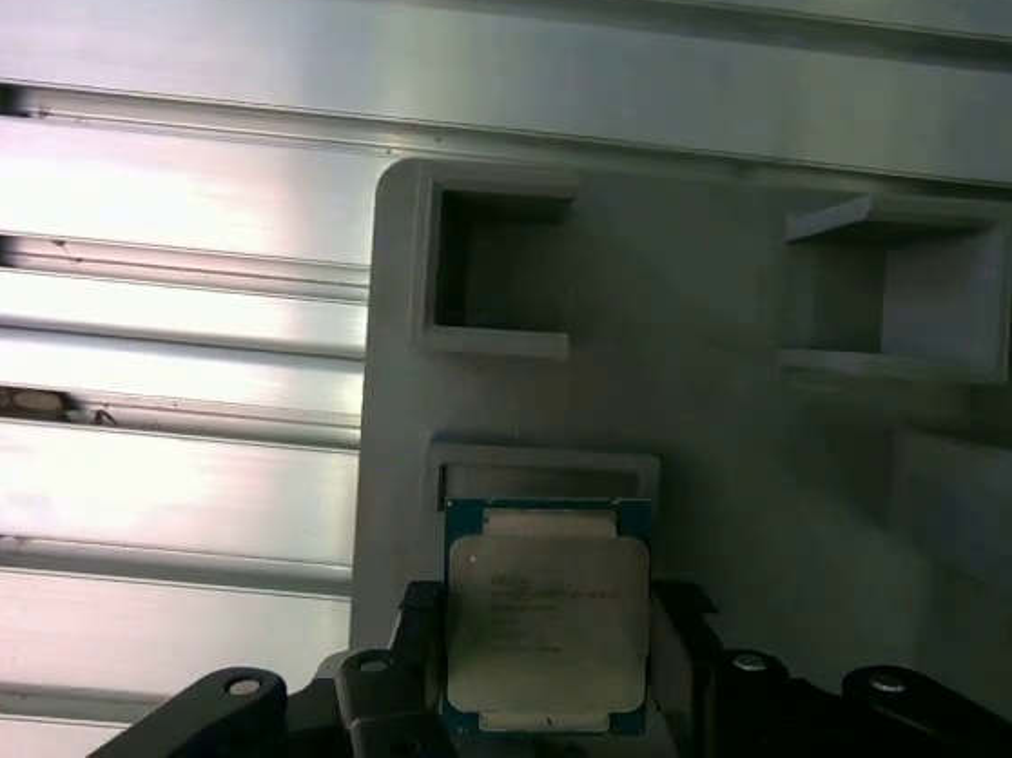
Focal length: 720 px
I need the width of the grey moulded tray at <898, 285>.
My estimate is 5.0cm.
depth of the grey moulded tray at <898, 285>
The depth is 17.8cm.
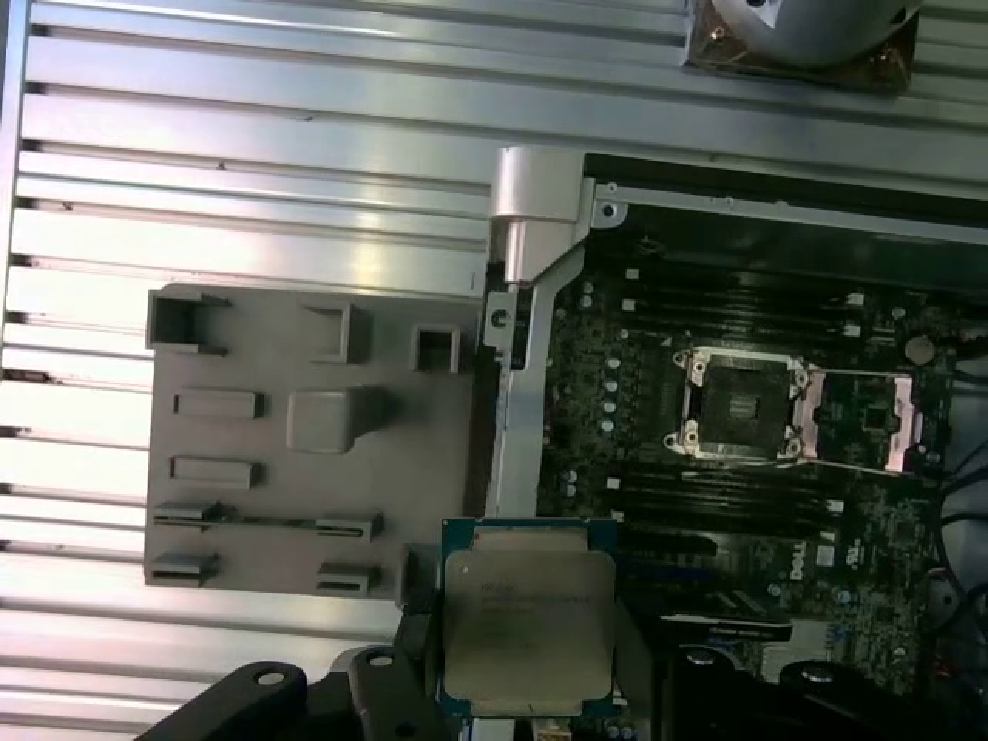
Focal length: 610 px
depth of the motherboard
The depth is 40.8cm.
